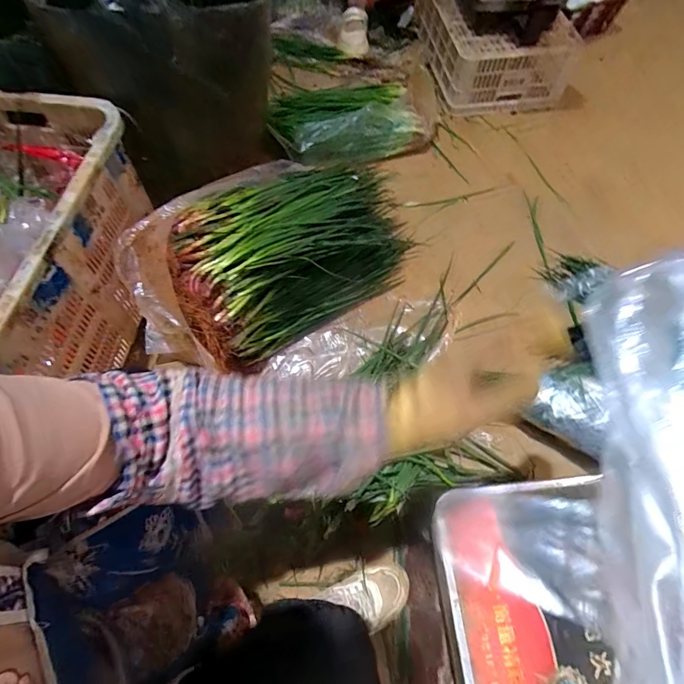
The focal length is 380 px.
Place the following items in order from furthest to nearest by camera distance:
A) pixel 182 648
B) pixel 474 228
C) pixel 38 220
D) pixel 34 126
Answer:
pixel 474 228
pixel 34 126
pixel 38 220
pixel 182 648

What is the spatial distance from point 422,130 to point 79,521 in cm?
118.9

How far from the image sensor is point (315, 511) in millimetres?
729

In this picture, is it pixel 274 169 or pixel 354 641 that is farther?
pixel 274 169

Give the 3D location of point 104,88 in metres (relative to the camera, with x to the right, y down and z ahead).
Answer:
(-0.545, -0.582, 0.884)

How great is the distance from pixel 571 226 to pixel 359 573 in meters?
1.084

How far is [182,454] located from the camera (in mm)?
282

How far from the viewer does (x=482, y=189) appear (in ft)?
3.740

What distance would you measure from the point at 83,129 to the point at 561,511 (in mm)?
1010

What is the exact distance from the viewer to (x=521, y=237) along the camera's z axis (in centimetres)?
104.2

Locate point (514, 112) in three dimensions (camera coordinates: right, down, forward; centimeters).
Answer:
(54.2, -71.9, 120.6)

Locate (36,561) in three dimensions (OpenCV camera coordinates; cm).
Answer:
(-19.6, 14.1, 24.7)

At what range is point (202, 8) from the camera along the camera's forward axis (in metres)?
0.633

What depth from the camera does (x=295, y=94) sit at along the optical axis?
1.211m

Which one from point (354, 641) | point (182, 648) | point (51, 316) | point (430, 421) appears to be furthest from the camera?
point (51, 316)

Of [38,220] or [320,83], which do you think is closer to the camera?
[38,220]

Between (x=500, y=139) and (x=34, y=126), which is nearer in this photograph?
(x=34, y=126)

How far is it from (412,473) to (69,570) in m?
0.571

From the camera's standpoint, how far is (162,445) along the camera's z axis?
0.286 metres

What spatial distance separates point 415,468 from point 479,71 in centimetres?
114.0

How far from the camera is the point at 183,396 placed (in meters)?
0.296

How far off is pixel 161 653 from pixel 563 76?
5.283 ft

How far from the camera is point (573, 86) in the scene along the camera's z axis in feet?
3.881
